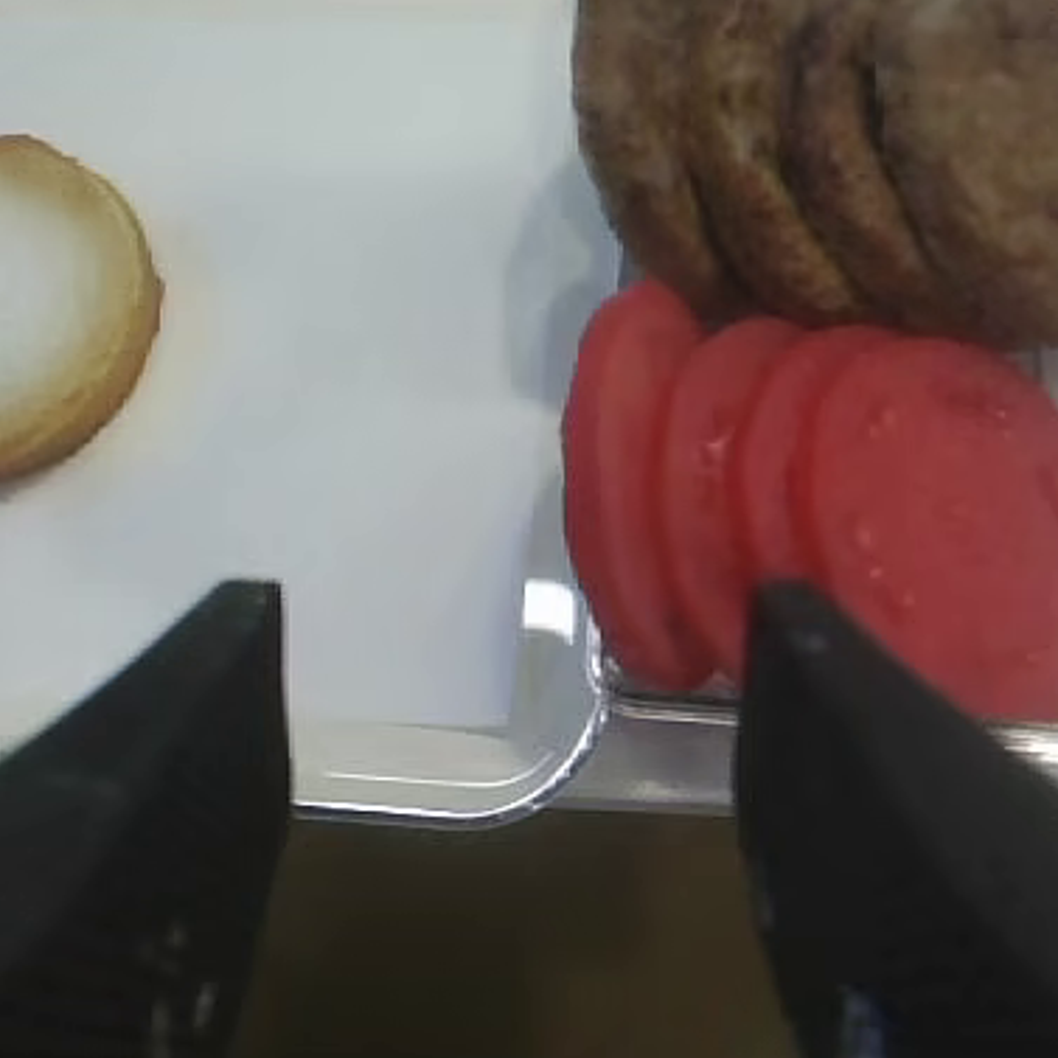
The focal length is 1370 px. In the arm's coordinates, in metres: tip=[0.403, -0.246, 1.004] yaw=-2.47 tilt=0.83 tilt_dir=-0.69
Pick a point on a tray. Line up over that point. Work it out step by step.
Tray: pixel (315, 79)
Spot straight below the gripper: (701, 877)
Offset right in the image ≈ -0.096 m
Offset up in the image ≈ 0.215 m
Image right, in the arm's axes = (cos(yaw), sin(yaw)) = (cos(-2.47), sin(-2.47)) = (-0.783, -0.622)
Image up, in the arm's axes = (-sin(yaw), cos(yaw)) = (0.622, -0.783)
Move = offset right * image right + offset up * image up = -0.096 * (-0.783, -0.622) + 0.215 * (0.622, -0.783) = (0.209, -0.109) m
Target = tip + move = (0.403, -0.246) + (0.209, -0.109) = (0.612, -0.355) m
Length of the move = sqrt(0.209^2 + (-0.109)^2) = 0.236 m
Lined up before the move (within 0.02 m)? 0.236 >= 0.02, so no
